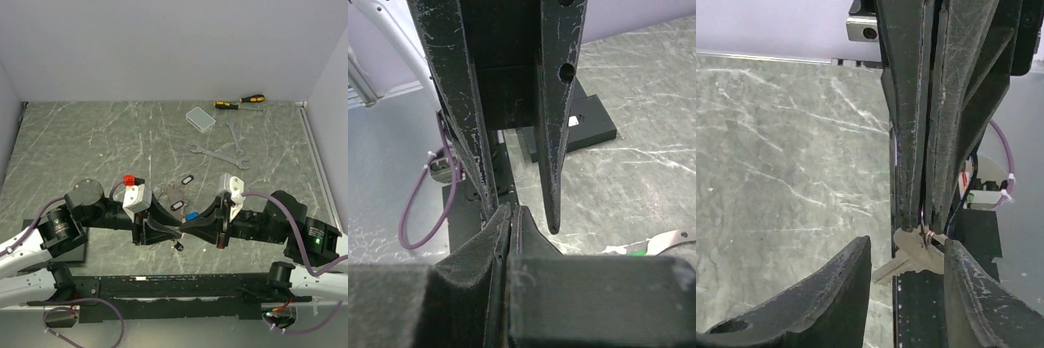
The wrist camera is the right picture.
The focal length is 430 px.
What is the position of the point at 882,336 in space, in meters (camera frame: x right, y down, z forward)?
(0.013, 0.161, 0.421)

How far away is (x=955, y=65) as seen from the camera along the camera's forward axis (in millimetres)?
121

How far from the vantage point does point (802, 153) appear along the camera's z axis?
57.5 cm

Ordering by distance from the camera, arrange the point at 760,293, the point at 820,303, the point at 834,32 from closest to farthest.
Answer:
the point at 820,303 → the point at 760,293 → the point at 834,32

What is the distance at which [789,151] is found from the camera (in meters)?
0.575

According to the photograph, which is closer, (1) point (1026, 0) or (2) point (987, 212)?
(1) point (1026, 0)

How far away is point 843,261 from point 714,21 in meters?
0.691

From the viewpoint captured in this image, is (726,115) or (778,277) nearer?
(778,277)

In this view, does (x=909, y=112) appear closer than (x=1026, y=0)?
Yes

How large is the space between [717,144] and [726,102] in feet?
0.267

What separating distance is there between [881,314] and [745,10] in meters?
0.514

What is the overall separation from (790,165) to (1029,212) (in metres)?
0.307

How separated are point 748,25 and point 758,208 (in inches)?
13.64

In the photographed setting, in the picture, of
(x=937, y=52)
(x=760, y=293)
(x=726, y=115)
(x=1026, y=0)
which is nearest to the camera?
(x=937, y=52)

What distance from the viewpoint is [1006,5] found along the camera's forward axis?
0.479 ft

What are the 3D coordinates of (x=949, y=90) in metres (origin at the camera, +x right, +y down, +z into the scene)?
(0.023, -0.024, 0.122)

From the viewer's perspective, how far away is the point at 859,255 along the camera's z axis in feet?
0.406

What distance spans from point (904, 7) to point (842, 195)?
419 mm

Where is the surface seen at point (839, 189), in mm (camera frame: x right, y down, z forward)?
(-36, 20, 540)

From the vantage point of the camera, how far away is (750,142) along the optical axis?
1.910ft

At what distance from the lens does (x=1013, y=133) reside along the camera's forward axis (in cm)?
61.5

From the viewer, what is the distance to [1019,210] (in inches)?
20.68

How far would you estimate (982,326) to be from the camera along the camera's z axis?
0.073m
